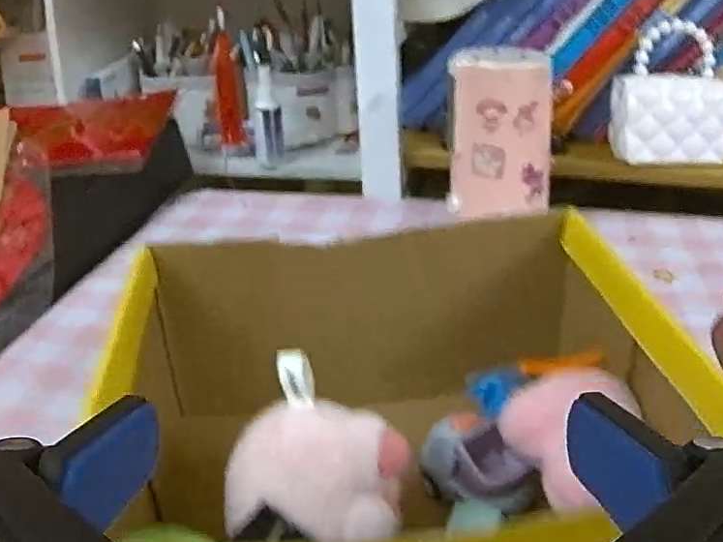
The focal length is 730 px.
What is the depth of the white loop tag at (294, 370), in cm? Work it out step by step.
True size: about 2.4 cm
Opposite edges: (290, 349), (301, 406)
Size in pixels = sqrt((301 - 290)^2 + (406 - 349)^2) = 58 px
Depth = focal length * true size / size in pixels = 730 * 2.4 / 58 = 30.2 cm
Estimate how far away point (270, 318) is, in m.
0.389
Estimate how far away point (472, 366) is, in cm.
41.7
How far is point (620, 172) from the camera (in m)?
0.669
